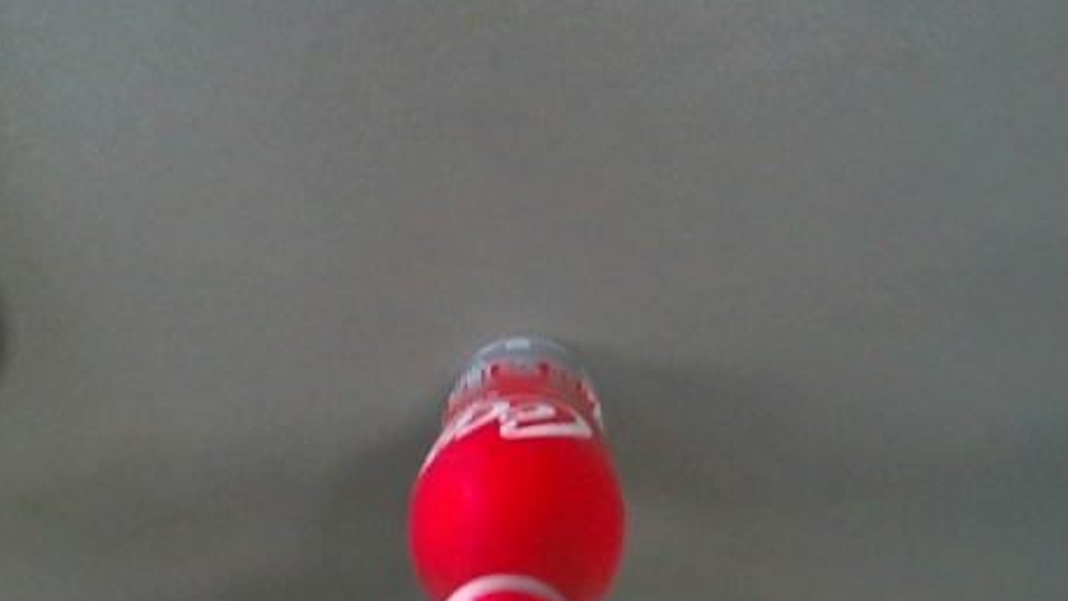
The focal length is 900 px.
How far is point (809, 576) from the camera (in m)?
0.325
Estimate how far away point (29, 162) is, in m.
0.299
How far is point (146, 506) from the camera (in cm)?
32.3
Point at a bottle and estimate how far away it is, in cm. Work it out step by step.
Pixel: (515, 515)
Edge pixels: (414, 560), (618, 560)
Span in pixels = 618 - 414 = 204 px
True span ~ 4.5 cm
Distance = focal length * true span / span in pixels = 900 * 4.5 / 204 = 19.9 cm
